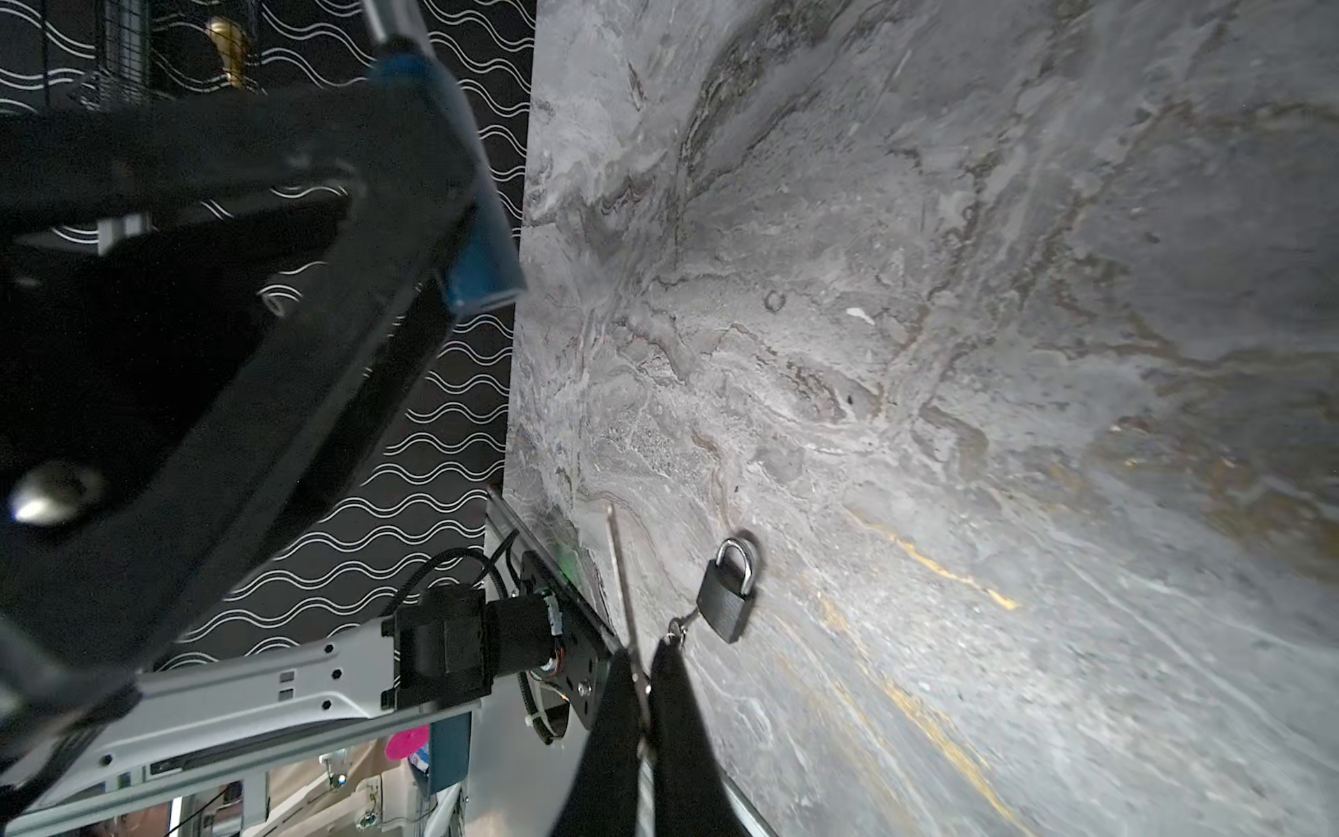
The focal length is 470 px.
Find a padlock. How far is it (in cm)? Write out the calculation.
Location: (727, 585)
Endpoints: (703, 580), (752, 597)
Size in pixels = sqrt((752 - 703)^2 + (597 - 580)^2) = 52 px
Physical size: about 2.9 cm
Distance = focal length * physical size / size in pixels = 470 * 2.9 / 52 = 26.2 cm
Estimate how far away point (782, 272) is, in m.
0.241
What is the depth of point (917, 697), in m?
0.178
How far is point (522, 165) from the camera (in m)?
0.680
